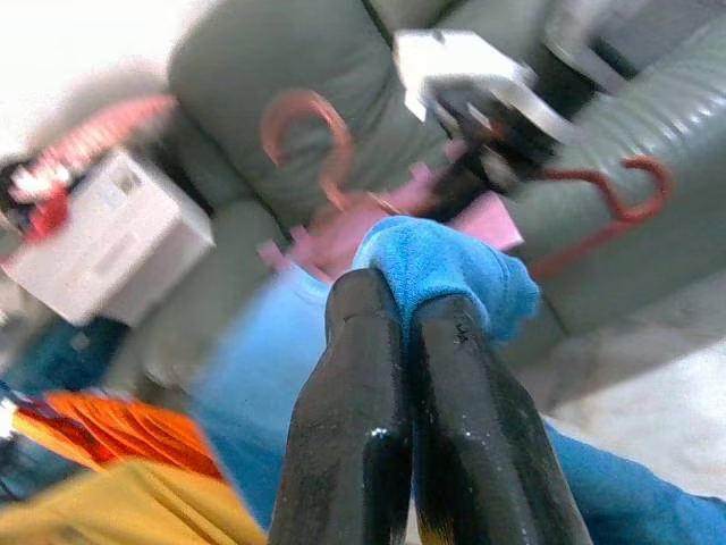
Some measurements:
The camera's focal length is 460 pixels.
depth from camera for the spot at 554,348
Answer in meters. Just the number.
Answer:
0.92
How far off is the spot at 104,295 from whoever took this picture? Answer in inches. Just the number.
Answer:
40
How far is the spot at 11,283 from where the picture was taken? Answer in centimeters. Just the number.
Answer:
103
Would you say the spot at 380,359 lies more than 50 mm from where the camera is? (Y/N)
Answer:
Y
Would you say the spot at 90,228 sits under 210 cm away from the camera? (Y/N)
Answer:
Y
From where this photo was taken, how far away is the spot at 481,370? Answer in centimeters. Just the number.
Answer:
6
